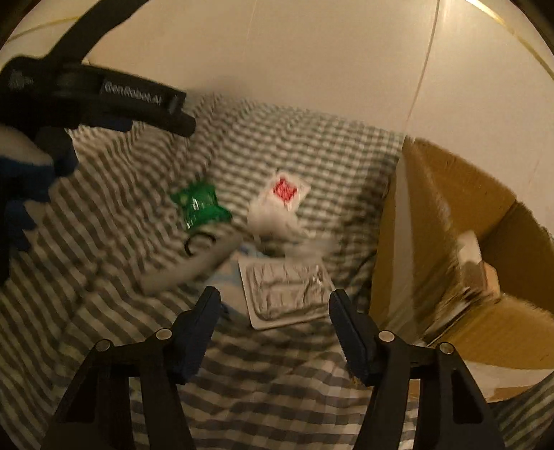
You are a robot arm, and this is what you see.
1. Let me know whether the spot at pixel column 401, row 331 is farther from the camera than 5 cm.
Yes.
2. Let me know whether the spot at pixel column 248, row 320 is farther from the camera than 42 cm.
No.
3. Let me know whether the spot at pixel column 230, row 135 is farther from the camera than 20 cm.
Yes.
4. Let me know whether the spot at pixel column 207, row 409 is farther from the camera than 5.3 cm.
Yes.
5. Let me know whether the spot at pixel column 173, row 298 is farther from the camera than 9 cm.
Yes.
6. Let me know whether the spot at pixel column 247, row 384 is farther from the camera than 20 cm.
No.
